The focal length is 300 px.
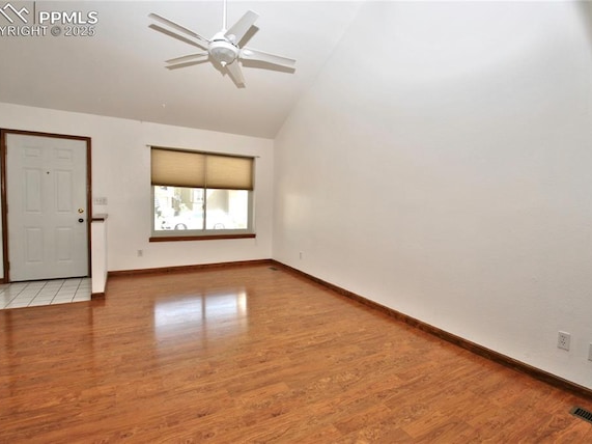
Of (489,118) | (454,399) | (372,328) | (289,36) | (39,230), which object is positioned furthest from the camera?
(39,230)

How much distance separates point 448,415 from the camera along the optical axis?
1.85 meters

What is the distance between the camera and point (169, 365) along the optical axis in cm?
236

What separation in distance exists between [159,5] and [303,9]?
5.30 feet

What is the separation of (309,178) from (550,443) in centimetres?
410

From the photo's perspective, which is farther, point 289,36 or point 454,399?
point 289,36

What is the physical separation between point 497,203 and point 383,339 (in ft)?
5.18

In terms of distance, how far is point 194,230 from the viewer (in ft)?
18.9

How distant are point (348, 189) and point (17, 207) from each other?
482 cm

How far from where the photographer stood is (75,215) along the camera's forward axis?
479 cm

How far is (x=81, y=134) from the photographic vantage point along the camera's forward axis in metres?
4.75

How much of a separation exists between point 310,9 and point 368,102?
4.25 ft

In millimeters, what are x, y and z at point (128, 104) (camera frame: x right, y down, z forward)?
(-2563, -1797, 4632)

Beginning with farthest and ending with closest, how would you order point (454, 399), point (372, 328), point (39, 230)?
1. point (39, 230)
2. point (372, 328)
3. point (454, 399)

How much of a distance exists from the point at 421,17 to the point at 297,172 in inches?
116

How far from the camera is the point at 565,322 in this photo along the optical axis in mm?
2114

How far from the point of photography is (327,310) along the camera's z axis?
3632mm

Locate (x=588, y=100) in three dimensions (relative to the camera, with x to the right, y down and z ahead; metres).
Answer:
(1.96, -0.82, 1.99)

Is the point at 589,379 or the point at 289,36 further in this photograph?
the point at 289,36

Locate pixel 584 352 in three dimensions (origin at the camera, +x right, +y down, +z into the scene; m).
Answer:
(1.98, 0.89, 2.04)

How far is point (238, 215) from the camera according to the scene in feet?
20.5

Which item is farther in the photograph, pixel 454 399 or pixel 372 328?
pixel 372 328

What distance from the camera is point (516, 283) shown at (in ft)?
7.78
